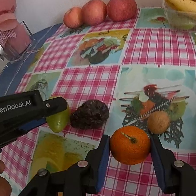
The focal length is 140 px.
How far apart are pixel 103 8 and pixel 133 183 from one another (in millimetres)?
383

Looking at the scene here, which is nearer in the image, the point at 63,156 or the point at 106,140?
the point at 106,140

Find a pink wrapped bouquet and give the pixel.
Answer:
(4, 25)

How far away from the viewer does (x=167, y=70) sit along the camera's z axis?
17.8cm

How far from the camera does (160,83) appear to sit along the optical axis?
174mm

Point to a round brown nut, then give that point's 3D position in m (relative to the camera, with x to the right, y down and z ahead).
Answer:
(158, 122), at (0.064, 0.026, 0.131)

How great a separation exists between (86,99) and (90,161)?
134 millimetres

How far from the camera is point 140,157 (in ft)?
0.324

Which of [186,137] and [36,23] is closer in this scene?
[186,137]

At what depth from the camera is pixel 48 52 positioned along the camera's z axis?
1.150 feet

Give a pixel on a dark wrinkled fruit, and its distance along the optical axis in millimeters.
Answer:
[89,115], 161 millimeters

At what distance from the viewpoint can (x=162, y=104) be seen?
0.159 meters

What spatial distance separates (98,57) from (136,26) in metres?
0.126

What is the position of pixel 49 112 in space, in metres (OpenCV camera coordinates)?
(-0.057, 0.016, 0.150)

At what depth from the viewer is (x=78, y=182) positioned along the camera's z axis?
2.51 inches

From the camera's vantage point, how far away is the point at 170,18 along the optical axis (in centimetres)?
19.6

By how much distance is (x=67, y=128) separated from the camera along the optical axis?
0.200 meters

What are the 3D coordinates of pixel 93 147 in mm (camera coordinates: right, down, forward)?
(-7, 63, 169)

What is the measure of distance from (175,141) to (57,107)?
5.79 inches

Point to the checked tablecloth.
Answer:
(129, 190)

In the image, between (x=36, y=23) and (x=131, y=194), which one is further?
(x=36, y=23)

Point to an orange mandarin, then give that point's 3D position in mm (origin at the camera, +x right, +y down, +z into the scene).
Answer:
(130, 144), at (25, 37, 100)
